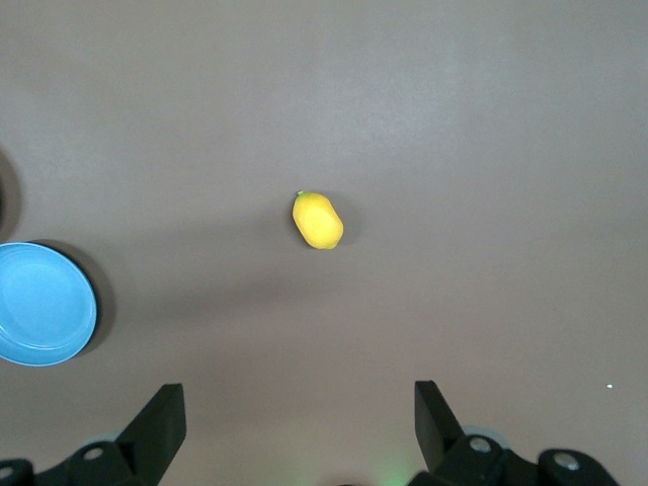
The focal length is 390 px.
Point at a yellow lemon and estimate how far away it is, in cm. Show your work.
Position in the image: (319, 220)
Edges: (299, 191), (333, 247)
Apparent size = √((333 − 299)² + (247 − 191)²) = 66 px
Actual size ≈ 9.4 cm
Distance = focal length × actual size ÷ apparent size = 390 × 9.4 ÷ 66 = 55.5 cm
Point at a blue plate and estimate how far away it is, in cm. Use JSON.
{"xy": [41, 303], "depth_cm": 60.5}
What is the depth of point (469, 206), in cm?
58.8
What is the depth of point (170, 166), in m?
0.573
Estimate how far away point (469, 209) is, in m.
0.589
